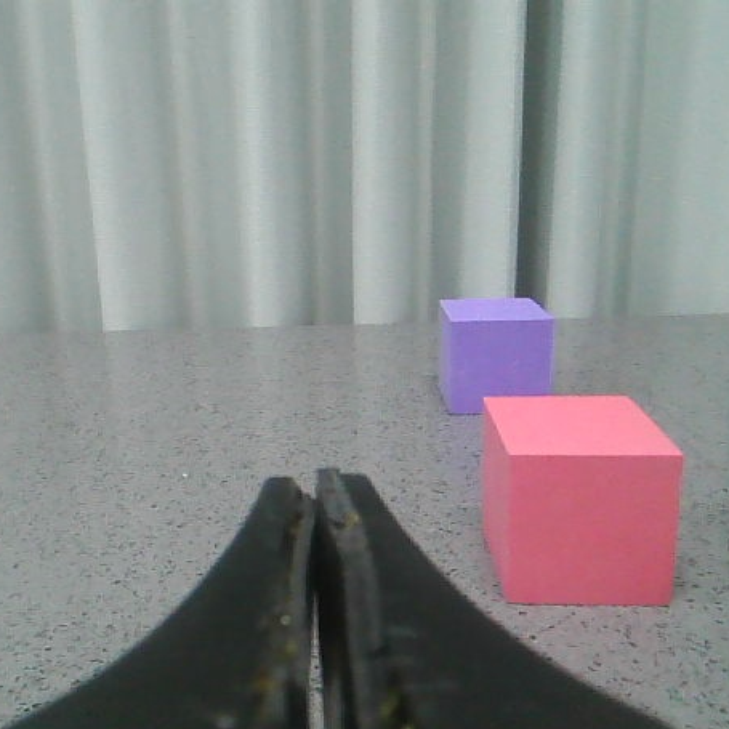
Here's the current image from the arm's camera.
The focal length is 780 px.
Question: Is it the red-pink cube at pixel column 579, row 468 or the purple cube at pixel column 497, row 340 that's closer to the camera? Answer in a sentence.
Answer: Depth-wise, of the red-pink cube at pixel column 579, row 468 and the purple cube at pixel column 497, row 340, the nearer is the red-pink cube.

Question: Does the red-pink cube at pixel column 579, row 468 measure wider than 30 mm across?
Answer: Yes.

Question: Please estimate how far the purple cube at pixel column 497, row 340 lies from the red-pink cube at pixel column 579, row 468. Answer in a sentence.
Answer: Going straight from the purple cube at pixel column 497, row 340 to the red-pink cube at pixel column 579, row 468 covers 201 mm.

